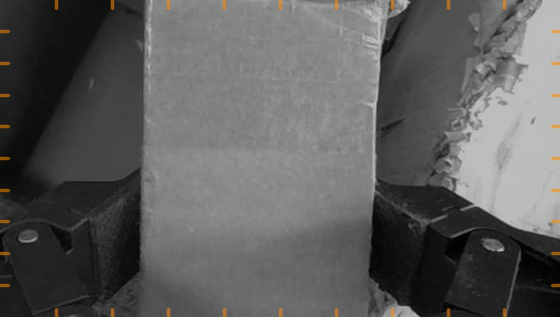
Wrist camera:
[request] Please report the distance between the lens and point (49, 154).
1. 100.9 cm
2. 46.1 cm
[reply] 2
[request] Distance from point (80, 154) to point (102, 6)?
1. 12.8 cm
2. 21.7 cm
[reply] 1
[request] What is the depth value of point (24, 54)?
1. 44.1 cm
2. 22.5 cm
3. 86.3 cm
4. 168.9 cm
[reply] 1
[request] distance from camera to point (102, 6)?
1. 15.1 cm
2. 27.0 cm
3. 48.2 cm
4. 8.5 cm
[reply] 3
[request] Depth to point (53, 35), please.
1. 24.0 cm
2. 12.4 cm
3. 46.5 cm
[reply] 3
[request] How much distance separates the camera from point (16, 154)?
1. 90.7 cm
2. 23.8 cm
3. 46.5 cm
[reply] 3
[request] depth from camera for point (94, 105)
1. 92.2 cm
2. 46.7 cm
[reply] 2
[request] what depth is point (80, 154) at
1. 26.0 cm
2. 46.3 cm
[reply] 2
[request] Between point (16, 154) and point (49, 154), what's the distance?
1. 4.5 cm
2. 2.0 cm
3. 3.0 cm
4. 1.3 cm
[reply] 3
